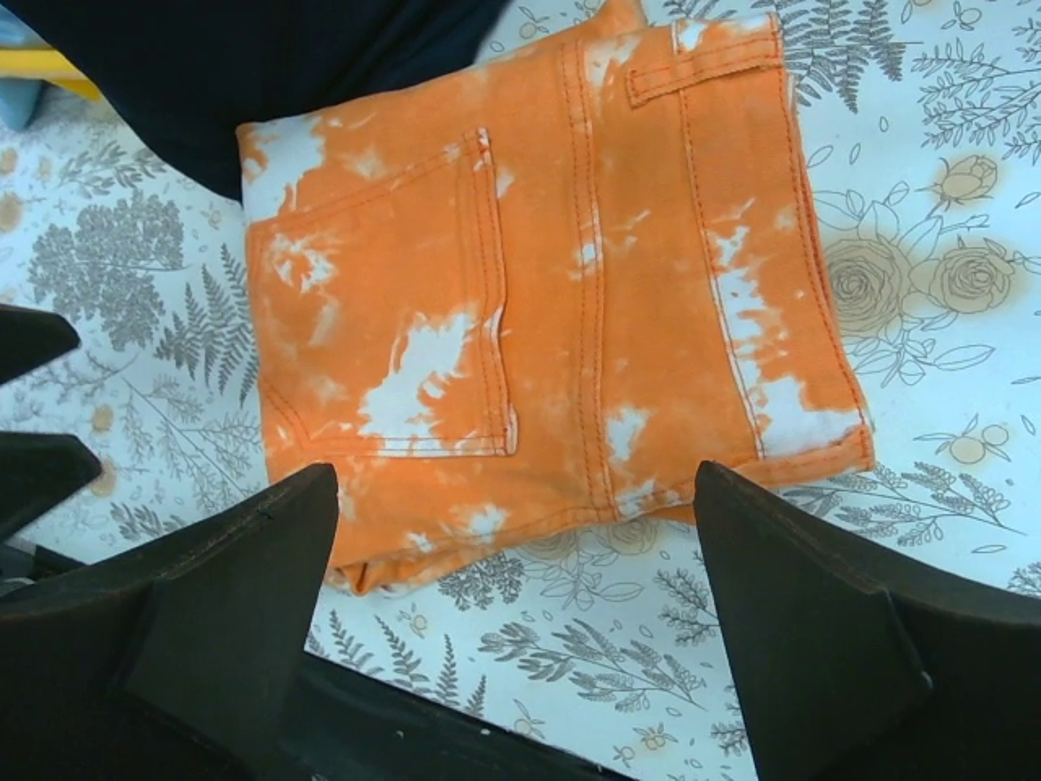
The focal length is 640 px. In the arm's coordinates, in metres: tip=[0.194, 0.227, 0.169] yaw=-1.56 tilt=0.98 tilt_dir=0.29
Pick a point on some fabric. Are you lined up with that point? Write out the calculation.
Fabric: at (588, 316)
Spot straight below the gripper: (627, 458)
Offset right in the image ≈ -0.018 m
Offset up in the image ≈ 0.059 m
Image right, in the arm's axes = (cos(yaw), sin(yaw)) = (cos(-1.56), sin(-1.56)) = (0.011, -1.000)
Image up, in the arm's axes = (-sin(yaw), cos(yaw)) = (1.000, 0.011)
Move = offset right × image right + offset up × image up = -0.018 × (0.011, -1.000) + 0.059 × (1.000, 0.011) = (0.059, 0.019) m
Goal = tip + move = (0.194, 0.227) + (0.059, 0.019) = (0.253, 0.246) m
Length of the move = √(0.059² + 0.019²) = 0.062 m
Lined up (within 0.02 m)? 0.062 ≥ 0.02, so no
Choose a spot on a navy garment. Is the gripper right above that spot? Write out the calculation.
Navy garment: at (189, 69)
Spot straight below the gripper: (627, 458)
Offset right in the image ≈ -0.195 m
Offset up in the image ≈ 0.180 m
Image right, in the arm's axes = (cos(yaw), sin(yaw)) = (cos(-1.56), sin(-1.56)) = (0.011, -1.000)
Image up, in the arm's axes = (-sin(yaw), cos(yaw)) = (1.000, 0.011)
Move = offset right × image right + offset up × image up = -0.195 × (0.011, -1.000) + 0.180 × (1.000, 0.011) = (0.178, 0.197) m
Goal = tip + move = (0.194, 0.227) + (0.178, 0.197) = (0.372, 0.424) m
Length of the move = √(0.178² + 0.197²) = 0.266 m
Lined up (within 0.02 m)? 0.266 ≥ 0.02, so no
